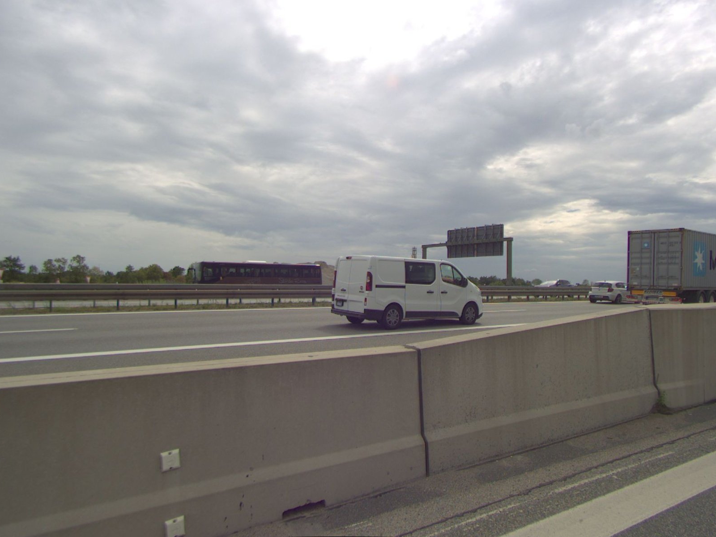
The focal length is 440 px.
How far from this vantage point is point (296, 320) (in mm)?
12831

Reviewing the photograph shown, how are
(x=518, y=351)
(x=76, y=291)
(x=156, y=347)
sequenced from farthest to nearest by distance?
(x=76, y=291), (x=156, y=347), (x=518, y=351)

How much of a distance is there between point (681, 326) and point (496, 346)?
3162 mm

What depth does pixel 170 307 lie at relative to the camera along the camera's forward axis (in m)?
16.1

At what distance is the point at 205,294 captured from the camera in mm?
17010

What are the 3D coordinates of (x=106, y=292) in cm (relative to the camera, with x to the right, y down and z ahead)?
(-880, 81, 1511)

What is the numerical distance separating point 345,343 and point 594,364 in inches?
200

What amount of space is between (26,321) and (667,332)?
13.4 m

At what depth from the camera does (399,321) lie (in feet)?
42.8

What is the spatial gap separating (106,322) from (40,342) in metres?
3.08

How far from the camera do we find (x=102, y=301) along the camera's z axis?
18429 mm

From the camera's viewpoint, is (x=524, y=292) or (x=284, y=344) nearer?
(x=284, y=344)

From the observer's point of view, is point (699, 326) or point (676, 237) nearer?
point (699, 326)

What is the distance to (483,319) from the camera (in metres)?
14.3

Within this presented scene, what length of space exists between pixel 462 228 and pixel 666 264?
4464cm

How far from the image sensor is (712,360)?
5845mm

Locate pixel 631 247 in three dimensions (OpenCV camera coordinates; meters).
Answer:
(13.61, -1.02, 22.40)

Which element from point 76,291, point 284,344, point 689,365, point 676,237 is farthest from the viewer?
point 676,237

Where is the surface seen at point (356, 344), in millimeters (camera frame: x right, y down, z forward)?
(-31, 1449, 8681)

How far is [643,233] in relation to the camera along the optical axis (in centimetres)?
2197

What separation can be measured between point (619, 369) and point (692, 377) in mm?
1490

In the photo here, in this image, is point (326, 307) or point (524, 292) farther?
point (524, 292)

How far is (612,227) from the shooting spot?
75.6ft
